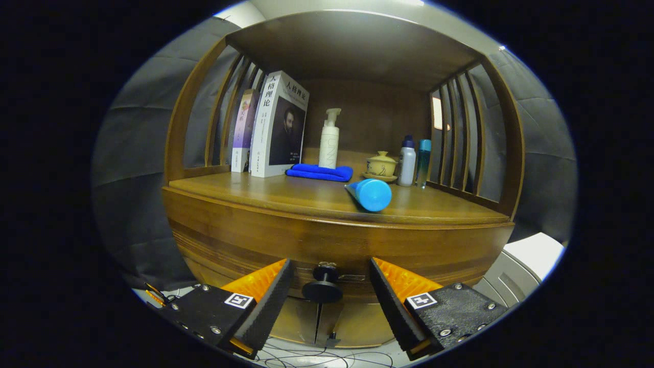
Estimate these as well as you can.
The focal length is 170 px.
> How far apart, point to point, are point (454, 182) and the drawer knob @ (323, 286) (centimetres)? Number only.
37.2
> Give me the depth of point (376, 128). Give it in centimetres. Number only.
46.6
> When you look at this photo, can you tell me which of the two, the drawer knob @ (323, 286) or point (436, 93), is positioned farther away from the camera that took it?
point (436, 93)
